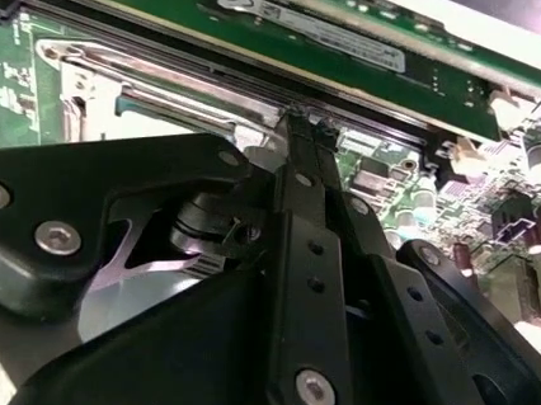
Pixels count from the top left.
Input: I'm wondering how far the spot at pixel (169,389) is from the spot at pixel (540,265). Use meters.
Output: approx. 0.170 m
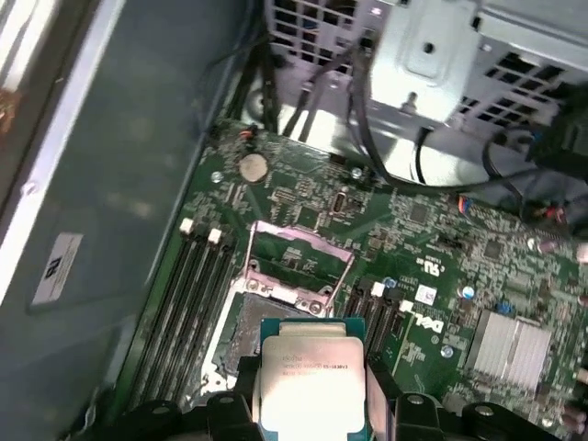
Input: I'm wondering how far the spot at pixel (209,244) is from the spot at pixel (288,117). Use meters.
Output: approx. 0.116 m
